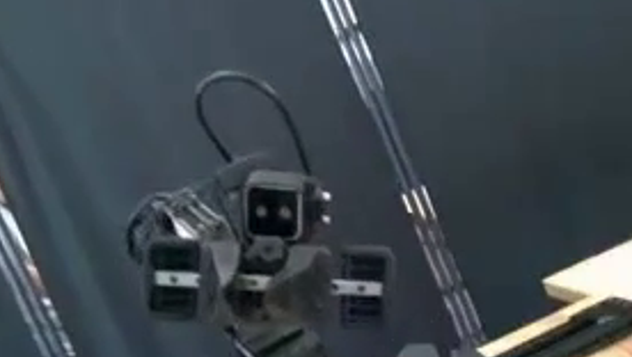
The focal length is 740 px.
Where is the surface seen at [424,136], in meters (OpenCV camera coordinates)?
(0.244, -0.092, 1.655)

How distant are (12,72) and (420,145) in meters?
0.885

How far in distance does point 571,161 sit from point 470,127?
0.239m

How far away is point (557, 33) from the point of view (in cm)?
163.7

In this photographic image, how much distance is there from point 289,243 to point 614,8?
1.323 m

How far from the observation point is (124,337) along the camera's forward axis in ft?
5.301

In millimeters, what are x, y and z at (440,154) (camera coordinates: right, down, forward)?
(280, -52, 1652)

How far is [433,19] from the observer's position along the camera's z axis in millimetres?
1658

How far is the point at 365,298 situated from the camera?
0.556m

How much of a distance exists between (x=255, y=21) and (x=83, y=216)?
55.9cm

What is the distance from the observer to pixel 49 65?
5.436ft

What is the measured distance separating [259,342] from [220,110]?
1.004 meters

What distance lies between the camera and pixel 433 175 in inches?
65.00

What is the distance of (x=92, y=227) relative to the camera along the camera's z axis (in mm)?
1631

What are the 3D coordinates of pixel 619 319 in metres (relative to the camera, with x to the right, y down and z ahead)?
(0.334, 0.154, 0.779)

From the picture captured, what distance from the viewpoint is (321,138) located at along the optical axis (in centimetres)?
165.9

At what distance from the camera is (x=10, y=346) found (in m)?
1.607

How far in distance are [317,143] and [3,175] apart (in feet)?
2.196
